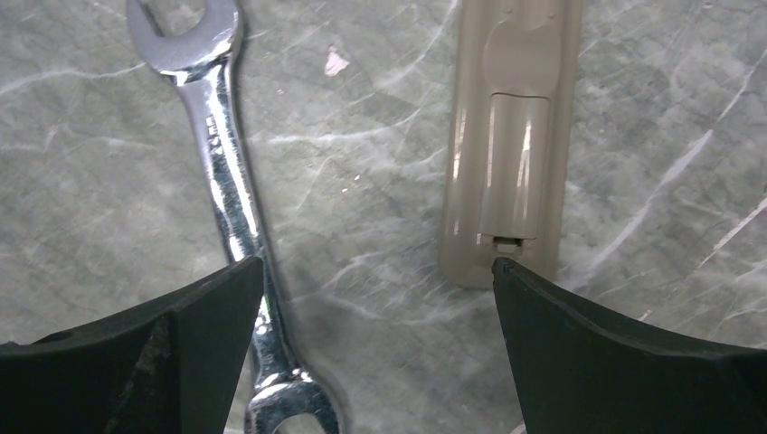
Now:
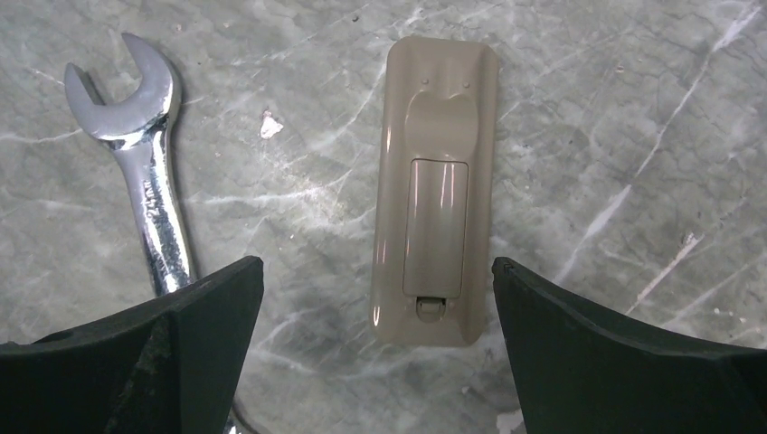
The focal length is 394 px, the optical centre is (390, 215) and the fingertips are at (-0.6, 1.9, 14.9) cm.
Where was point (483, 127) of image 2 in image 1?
[565, 64]
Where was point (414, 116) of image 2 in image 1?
[492, 50]
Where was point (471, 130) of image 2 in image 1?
[554, 66]
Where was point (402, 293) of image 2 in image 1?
[475, 235]
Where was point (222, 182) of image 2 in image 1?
[285, 120]
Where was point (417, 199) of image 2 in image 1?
[493, 138]
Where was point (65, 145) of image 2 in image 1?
[126, 80]
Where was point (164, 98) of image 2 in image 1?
[228, 31]
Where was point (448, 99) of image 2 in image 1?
[532, 30]
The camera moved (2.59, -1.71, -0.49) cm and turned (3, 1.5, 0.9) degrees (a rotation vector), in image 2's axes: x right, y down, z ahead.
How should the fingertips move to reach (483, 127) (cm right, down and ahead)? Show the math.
In image 1: (565, 64)
Lens distortion: small
Corrected for the turn = (565, 64) rotated by (-3, -1.5, -0.9) degrees = (548, 86)
Disparity in x = 548 - 483 = 65 px
Pixels from centre = 548 - 390 = 158 px
Depth = (focal length × move right - pixels from centre × move ahead) / disparity = (394 × 2.59 - 158 × (-0.49)) / 65 = (1020.46 - (-77.42)) / 65 = 1097.88 / 65 = 16.9 cm
Right of the camera = (x - centre x) × depth / focal length = (483 - 390) × 16.9 / 394 = 4.0 cm
Down from the camera = (y - centre y) × depth / focal length = (127 - 215) × 16.9 / 394 = -3.8 cm
Offset = (right, down, depth) - fingertips = (4.0, -3.8, 16.9) - (-0.6, 1.9, 14.9) = (4.6, -5.7, 2.0) cm
Between the fingers? no
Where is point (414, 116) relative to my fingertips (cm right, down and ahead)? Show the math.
In image 1: (492, 50)
Lens distortion: small
Corrected for the turn = (492, 50) rotated by (-3, -1.5, -0.9) degrees = (477, 73)
Disparity in x = 477 - 414 = 63 px
Pixels from centre = 477 - 390 = 87 px
Depth = (focal length × move right - pixels from centre × move ahead) / disparity = (394 × 2.59 - 87 × (-0.49)) / 63 = (1020.46 - (-42.63)) / 63 = 1063.09 / 63 = 16.9 cm
Right of the camera = (x - centre x) × depth / focal length = (414 - 390) × 16.9 / 394 = 1.0 cm
Down from the camera = (y - centre y) × depth / focal length = (116 - 215) × 16.9 / 394 = -4.2 cm
Offset = (right, down, depth) - fingertips = (1.0, -4.2, 16.9) - (-0.6, 1.9, 14.9) = (1.6, -6.1, 2.0) cm
Between the fingers? no
